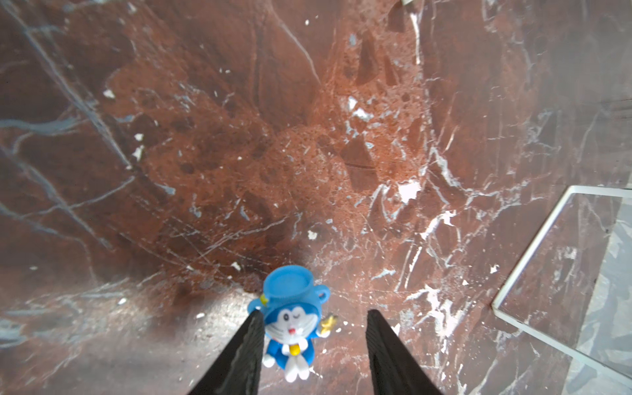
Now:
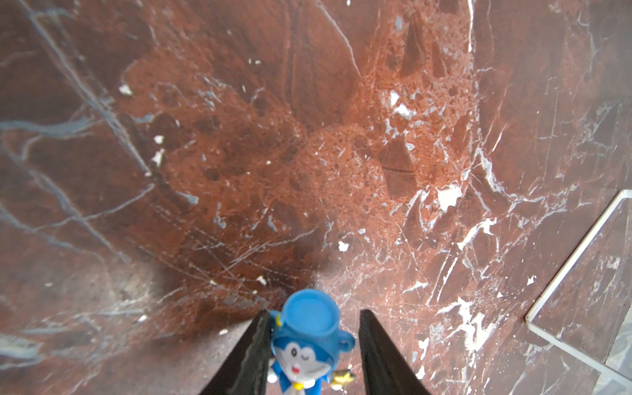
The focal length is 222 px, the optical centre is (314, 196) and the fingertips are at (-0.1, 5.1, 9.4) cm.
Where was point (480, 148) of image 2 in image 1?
[435, 147]
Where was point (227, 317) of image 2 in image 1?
[203, 301]
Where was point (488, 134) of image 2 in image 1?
[441, 135]
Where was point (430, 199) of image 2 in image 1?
[391, 192]
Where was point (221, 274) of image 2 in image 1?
[197, 260]
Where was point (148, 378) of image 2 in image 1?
[127, 359]
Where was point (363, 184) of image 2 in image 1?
[328, 179]
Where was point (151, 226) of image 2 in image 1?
[132, 215]
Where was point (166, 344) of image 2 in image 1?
[144, 327]
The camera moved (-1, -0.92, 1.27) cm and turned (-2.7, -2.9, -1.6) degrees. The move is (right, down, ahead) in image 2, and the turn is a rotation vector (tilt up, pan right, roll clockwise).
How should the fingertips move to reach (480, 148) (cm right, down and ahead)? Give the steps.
In image 1: (435, 147)
Lens distortion: small
With the camera's turn undone = (435, 147) rotated by (2.7, 2.9, 1.6) degrees = (453, 138)
Parallax in x = 453 - 480 = -27 px
Pixels from centre = 453 - 314 = 139 px
Depth = (focal length * move right - pixels from centre * move ahead) / parallax = (222 * (-1) - 139 * 1.27) / (-27) = (-222 - 176.53) / (-27) = -398.53 / (-27) = 14.8 cm
Right of the camera: about 11.1 cm
Down from the camera: about -3.0 cm
From the fingertips = (right, down, depth) - fingertips = (11.1, -3.0, 14.8) - (-0.1, 5.1, 9.4) = (11.2, -8.1, 5.4) cm
Would the fingertips close on that exact spot? no
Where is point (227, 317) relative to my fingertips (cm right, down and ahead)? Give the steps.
In image 1: (203, 301)
Lens distortion: small
With the camera's turn undone = (203, 301) rotated by (2.7, 2.9, 1.6) degrees = (216, 283)
Parallax in y = 283 - 317 = -34 px
Pixels from centre = 283 - 196 = 87 px
Depth = (focal length * move down - pixels from centre * move ahead) / parallax = (222 * (-0.92) - 87 * 1.27) / (-34) = (-204.24 - 110.49) / (-34) = -314.73 / (-34) = 9.3 cm
Right of the camera: about -3.6 cm
Down from the camera: about 4.7 cm
From the fingertips = (right, down, depth) - fingertips = (-3.6, 4.7, 9.3) - (-0.1, 5.1, 9.4) = (-3.5, -0.4, -0.1) cm
Would the fingertips close on that exact spot? maybe
